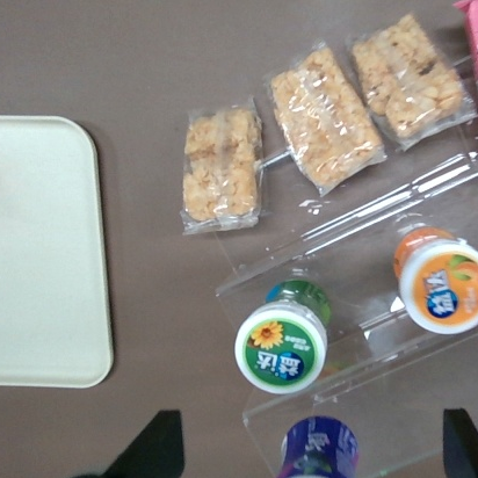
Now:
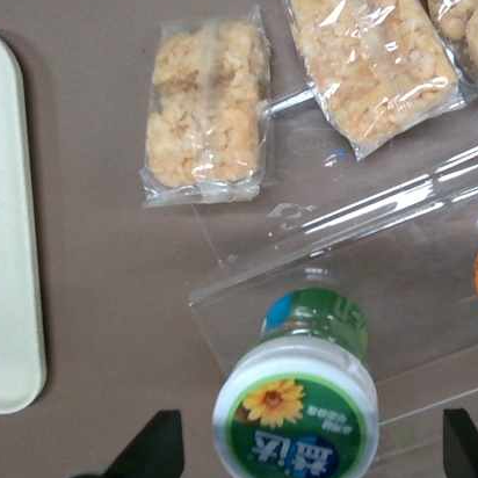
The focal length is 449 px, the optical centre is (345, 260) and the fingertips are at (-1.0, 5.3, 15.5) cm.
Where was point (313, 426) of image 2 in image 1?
[289, 347]
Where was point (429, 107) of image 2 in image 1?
[365, 160]
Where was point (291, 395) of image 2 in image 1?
[276, 330]
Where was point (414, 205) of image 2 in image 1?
[358, 223]
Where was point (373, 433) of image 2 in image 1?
[321, 350]
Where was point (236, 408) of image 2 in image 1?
[247, 339]
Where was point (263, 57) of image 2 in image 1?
[257, 131]
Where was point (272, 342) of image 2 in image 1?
[266, 305]
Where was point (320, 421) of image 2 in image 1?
[292, 344]
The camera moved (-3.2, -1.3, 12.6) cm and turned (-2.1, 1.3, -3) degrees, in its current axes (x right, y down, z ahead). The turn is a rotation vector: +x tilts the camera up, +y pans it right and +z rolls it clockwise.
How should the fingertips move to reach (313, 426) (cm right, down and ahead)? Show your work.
Same point in image 1: (289, 347)
Lens distortion: small
Without the rotation = (289, 347) rotated by (2.1, -1.3, 3) degrees = (275, 327)
Parallax in y = 327 - 426 = -99 px
Pixels from centre = 327 - 260 = 67 px
Depth = (focal length · move down - pixels from centre · move ahead) / parallax = (449 · (-1.3) - 67 · 12.6) / (-99) = (-583.7 - 844.2) / (-99) = -1427.9 / (-99) = 14.4 cm
Right of the camera = (x - centre x) · depth / focal length = (313 - 345) · 14.4 / 449 = -1.0 cm
Down from the camera = (y - centre y) · depth / focal length = (426 - 260) · 14.4 / 449 = 5.3 cm
From the fingertips = (right, down, depth) - fingertips = (-1.0, 5.3, 14.4) - (-1.0, 5.3, 15.5) = (0.0, 0.0, -1.1) cm
Would closing now pinch that exact spot? yes
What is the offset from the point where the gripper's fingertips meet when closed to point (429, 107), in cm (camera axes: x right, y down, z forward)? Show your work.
Same point in image 1: (365, 160)
Lens distortion: small
Without the rotation = (365, 160) rotated by (2.1, -1.3, 3) degrees = (361, 144)
Parallax in x = 361 - 429 = -68 px
Pixels from centre = 361 - 345 = 16 px
Depth = (focal length · move right - pixels from centre · move ahead) / parallax = (449 · (-3.2) - 16 · 12.6) / (-68) = (-1436.8 - 201.6) / (-68) = -1638.4 / (-68) = 24.1 cm
Right of the camera = (x - centre x) · depth / focal length = (429 - 345) · 24.1 / 449 = 4.5 cm
Down from the camera = (y - centre y) · depth / focal length = (107 - 260) · 24.1 / 449 = -8.2 cm
From the fingertips = (right, down, depth) - fingertips = (4.5, -8.2, 24.1) - (-1.0, 5.3, 15.5) = (5.5, -13.5, 8.6) cm
Would closing now pinch that exact spot? no
